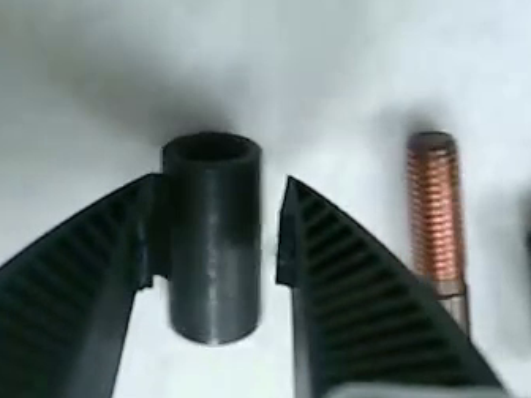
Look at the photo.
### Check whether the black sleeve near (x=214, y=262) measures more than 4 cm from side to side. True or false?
false

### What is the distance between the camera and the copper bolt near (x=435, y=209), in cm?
13.6 cm

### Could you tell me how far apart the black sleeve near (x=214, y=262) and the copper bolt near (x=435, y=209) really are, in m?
0.044 m

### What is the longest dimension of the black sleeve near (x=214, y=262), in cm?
3.9 cm

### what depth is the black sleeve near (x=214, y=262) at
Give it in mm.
125 mm

